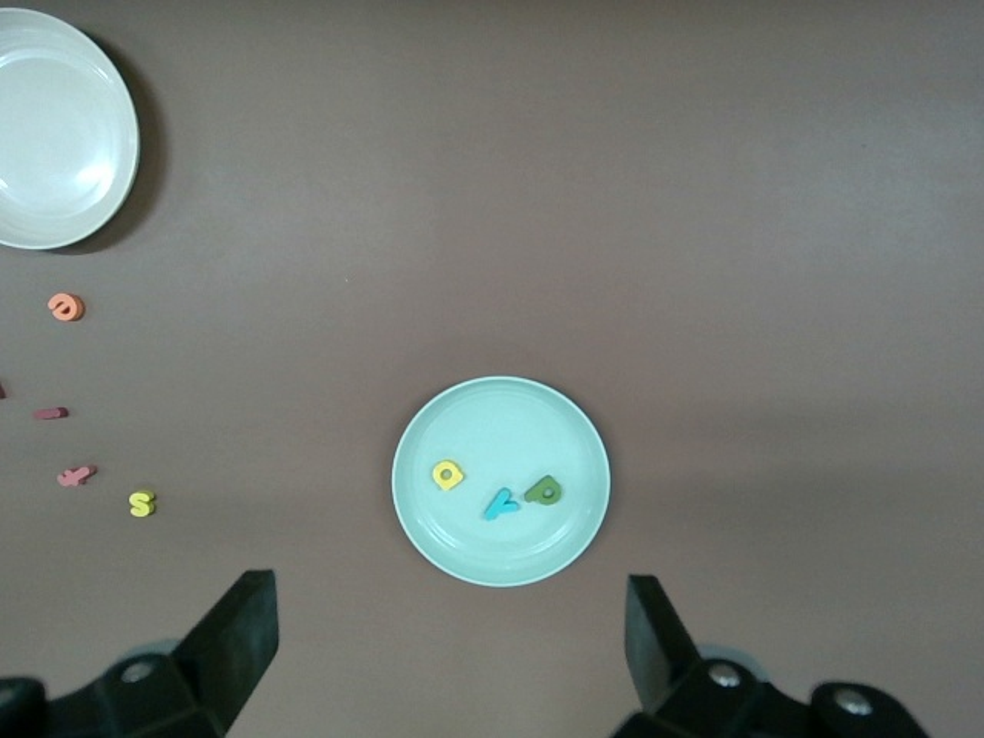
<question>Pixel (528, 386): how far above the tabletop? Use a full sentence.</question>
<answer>Relative to the tabletop, the height of pixel (528, 386) is 1.7 centimeters.</answer>
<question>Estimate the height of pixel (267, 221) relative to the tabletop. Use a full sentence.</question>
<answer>Measured up from the tabletop, pixel (267, 221) is at 0.0 centimeters.</answer>
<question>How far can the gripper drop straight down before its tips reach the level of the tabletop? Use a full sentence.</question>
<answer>To bring its tips level with the tabletop, the hand must descend 39.0 centimeters.</answer>
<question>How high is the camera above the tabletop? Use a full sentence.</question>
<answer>The camera is 54.4 centimeters above the tabletop.</answer>
